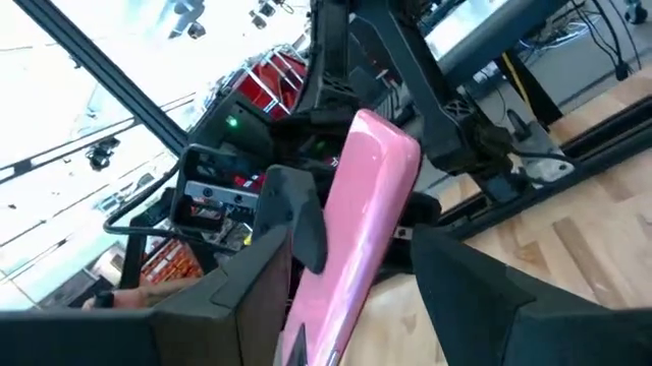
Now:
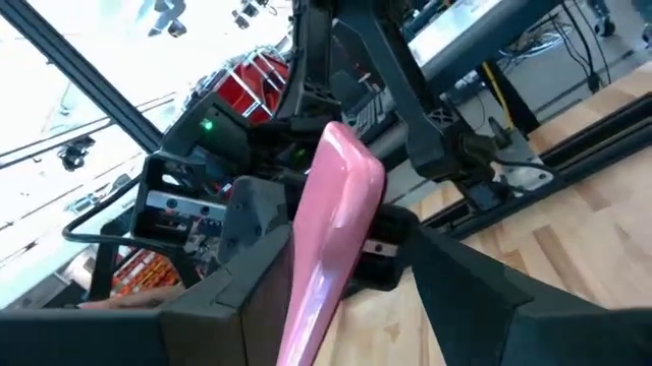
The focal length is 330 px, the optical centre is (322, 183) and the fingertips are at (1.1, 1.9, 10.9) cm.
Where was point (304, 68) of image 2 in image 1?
[322, 63]
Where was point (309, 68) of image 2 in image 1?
[327, 63]
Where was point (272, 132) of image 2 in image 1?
[294, 125]
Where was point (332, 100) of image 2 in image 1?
[351, 93]
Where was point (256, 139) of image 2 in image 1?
[277, 133]
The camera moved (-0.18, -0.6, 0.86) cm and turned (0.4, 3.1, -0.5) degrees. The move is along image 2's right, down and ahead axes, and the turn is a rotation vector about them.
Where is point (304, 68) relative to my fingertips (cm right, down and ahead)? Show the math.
Match in image 1: (322, 63)
Lens distortion: small
With the camera's turn undone = (322, 63) rotated by (-0.4, -3.1, 0.5) degrees = (305, 65)
Disparity in y = 65 - 68 = -3 px, too small to triangulate
Estimated depth ≈ 33.8 cm
Right of the camera = (x - centre x) × depth / focal length = (304 - 322) × 33.8 / 330 = -1.8 cm
Down from the camera = (y - centre y) × depth / focal length = (68 - 183) × 33.8 / 330 = -11.8 cm
From the fingertips = (right, down, depth) - fingertips = (-1.8, -11.8, 33.8) - (1.1, 1.9, 10.9) = (-2.9, -13.7, 22.9) cm
Between the fingers? no
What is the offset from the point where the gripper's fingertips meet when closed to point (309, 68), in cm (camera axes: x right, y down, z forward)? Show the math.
Match in image 1: (327, 63)
Lens distortion: small
With the camera's turn undone = (327, 63) rotated by (-0.4, -3.1, 0.5) degrees = (310, 66)
Disparity in y = 66 - 68 = -2 px, too small to triangulate
Estimated depth ≈ 33.8 cm
Right of the camera = (x - centre x) × depth / focal length = (309 - 322) × 33.8 / 330 = -1.3 cm
Down from the camera = (y - centre y) × depth / focal length = (68 - 183) × 33.8 / 330 = -11.8 cm
From the fingertips = (right, down, depth) - fingertips = (-1.3, -11.8, 33.8) - (1.1, 1.9, 10.9) = (-2.4, -13.7, 22.9) cm
Between the fingers? no
